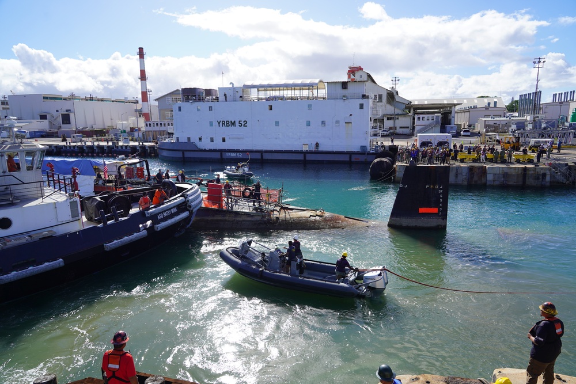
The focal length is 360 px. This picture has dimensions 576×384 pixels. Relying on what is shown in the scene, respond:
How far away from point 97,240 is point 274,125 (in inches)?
1316

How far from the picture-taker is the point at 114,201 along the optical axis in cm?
1452

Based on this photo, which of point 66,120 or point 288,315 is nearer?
point 288,315

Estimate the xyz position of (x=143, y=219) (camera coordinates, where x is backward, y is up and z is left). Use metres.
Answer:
(-14.07, -1.07, 5.56)

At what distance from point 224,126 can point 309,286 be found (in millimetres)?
37905

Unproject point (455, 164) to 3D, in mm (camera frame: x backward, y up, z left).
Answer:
(-30141, 2284, -13868)

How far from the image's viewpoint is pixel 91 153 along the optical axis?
55750mm

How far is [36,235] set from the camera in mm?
11578

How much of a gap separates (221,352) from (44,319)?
214 inches

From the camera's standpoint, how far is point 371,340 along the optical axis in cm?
924

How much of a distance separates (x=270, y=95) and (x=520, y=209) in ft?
101

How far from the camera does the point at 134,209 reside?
50.2ft

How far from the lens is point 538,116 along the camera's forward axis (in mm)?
54625

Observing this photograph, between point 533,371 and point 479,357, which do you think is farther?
point 479,357

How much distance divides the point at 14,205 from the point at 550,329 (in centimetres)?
1402

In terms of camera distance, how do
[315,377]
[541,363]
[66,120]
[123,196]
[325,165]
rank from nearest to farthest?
[541,363]
[315,377]
[123,196]
[325,165]
[66,120]

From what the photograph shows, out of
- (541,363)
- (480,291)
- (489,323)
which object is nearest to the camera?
(541,363)

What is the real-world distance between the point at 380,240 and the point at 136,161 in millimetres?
13605

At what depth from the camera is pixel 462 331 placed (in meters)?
9.53

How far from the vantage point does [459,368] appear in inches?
322

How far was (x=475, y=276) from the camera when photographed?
1291 centimetres

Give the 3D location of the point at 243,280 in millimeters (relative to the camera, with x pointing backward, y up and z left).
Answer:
(-12461, -3009, 1505)
